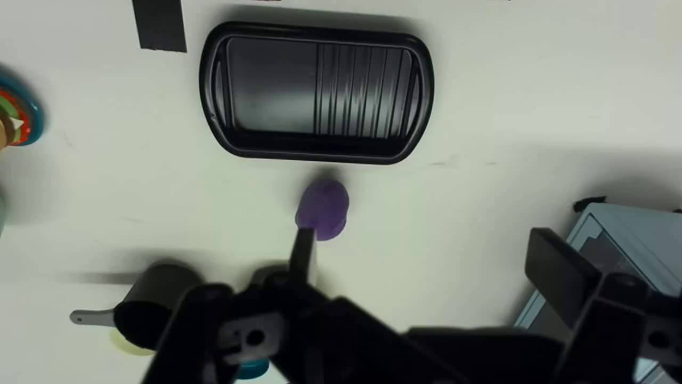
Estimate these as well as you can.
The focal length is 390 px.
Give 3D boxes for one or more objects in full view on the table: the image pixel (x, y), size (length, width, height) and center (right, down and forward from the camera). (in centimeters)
1. black loaf pan: [267, 91], [25.0, 14.8, 2.5], [-2.7, -10.9, 44.7] cm

